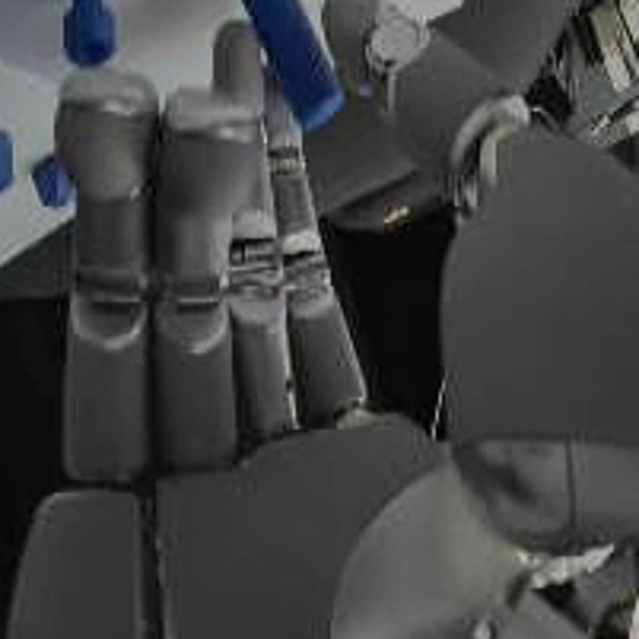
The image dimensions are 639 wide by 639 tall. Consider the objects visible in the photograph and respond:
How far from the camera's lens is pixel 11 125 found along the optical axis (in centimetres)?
13.8

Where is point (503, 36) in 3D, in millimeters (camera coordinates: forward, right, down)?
(252, 130, -156)

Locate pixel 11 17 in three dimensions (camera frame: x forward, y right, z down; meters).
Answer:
(0.091, -0.091, -0.060)

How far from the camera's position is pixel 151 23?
0.12 meters

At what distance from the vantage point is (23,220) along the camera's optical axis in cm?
24.0

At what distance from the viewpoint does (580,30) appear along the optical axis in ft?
3.44

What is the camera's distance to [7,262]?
0.31 m

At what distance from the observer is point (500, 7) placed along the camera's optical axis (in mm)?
211

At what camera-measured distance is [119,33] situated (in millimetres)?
118

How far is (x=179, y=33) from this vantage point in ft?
0.43

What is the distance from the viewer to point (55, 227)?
0.28 metres

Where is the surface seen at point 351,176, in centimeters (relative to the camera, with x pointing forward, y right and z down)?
(49.5, 3.7, -13.6)
